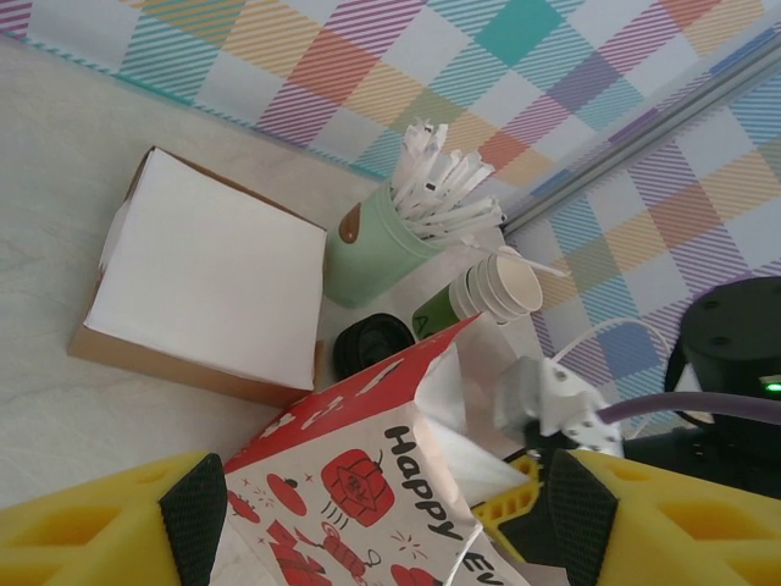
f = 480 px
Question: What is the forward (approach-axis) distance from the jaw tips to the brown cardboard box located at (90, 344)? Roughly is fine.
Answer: 0.25 metres

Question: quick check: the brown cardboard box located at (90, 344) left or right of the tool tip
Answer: Left

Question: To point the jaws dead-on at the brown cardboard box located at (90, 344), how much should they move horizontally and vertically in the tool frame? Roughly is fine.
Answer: Left: 0.23 metres / down: 0.13 metres

